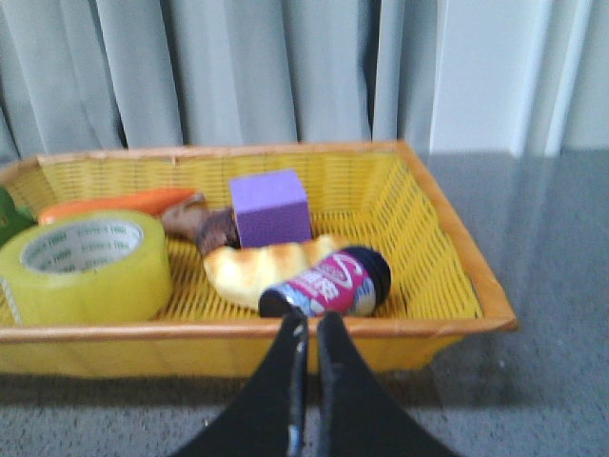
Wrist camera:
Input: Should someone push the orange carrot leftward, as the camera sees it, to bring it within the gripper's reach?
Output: No
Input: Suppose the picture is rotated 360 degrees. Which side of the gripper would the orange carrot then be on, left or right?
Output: Left
